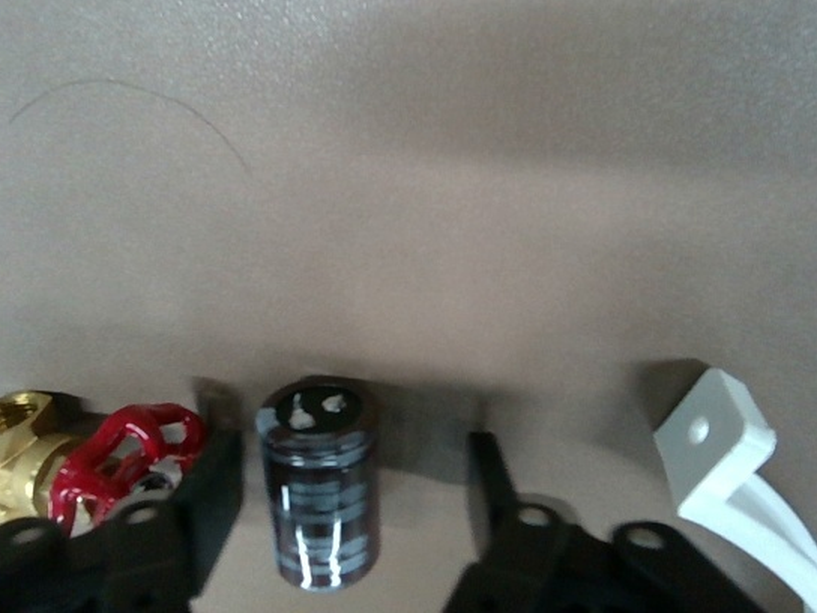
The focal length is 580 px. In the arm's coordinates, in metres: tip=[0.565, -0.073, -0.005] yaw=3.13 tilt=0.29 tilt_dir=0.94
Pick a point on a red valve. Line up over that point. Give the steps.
Red valve: pixel (89, 478)
Where the gripper would land: (352, 479)
Gap right in the image ≈ -0.051 m
Gap up in the image ≈ 0.023 m
Image right, in the arm's axes = (cos(yaw), sin(yaw)) = (cos(3.13), sin(3.13)) = (-1.000, 0.012)
Image up, in the arm's axes = (-sin(yaw), cos(yaw)) = (-0.012, -1.000)
Move = gap right × image right + gap up × image up = -0.051 × (-1.000, 0.012) + 0.023 × (-0.012, -1.000) = (0.051, -0.024) m
Goal = tip + move = (0.565, -0.073) + (0.051, -0.024) = (0.616, -0.097) m
Distance to move = √(0.051² + (-0.024)²) = 0.056 m
Lined up to begin with (within 0.02 m)? 0.056 ≥ 0.02, so no
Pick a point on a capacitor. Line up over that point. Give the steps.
Capacitor: pixel (316, 424)
Where the gripper would land: (352, 479)
Gap right in the image ≈ -0.003 m
Gap up in the image ≈ 0.031 m
Image right, in the arm's axes = (cos(yaw), sin(yaw)) = (cos(3.13), sin(3.13)) = (-1.000, 0.012)
Image up, in the arm's axes = (-sin(yaw), cos(yaw)) = (-0.012, -1.000)
Move = gap right × image right + gap up × image up = -0.003 × (-1.000, 0.012) + 0.031 × (-0.012, -1.000) = (0.003, -0.031) m
Goal = tip + move = (0.565, -0.073) + (0.003, -0.031) = (0.568, -0.104) m
Distance to move = √(0.003² + (-0.031)²) = 0.031 m
Lined up to begin with (within 0.02 m)? 0.031 ≥ 0.02, so no
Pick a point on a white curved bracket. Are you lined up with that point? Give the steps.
White curved bracket: pixel (717, 439)
Where the gripper would land: (352, 479)
Gap right in the image ≈ 0.085 m
Gap up in the image ≈ 0.036 m
Image right, in the arm's axes = (cos(yaw), sin(yaw)) = (cos(3.13), sin(3.13)) = (-1.000, 0.012)
Image up, in the arm's axes = (-sin(yaw), cos(yaw)) = (-0.012, -1.000)
Move = gap right × image right + gap up × image up = 0.085 × (-1.000, 0.012) + 0.036 × (-0.012, -1.000) = (-0.085, -0.035) m
Goal = tip + move = (0.565, -0.073) + (-0.085, -0.035) = (0.480, -0.108) m
Distance to move = √((-0.085)² + (-0.035)²) = 0.092 m
Lined up (within 0.02 m)? 0.092 ≥ 0.02, so no
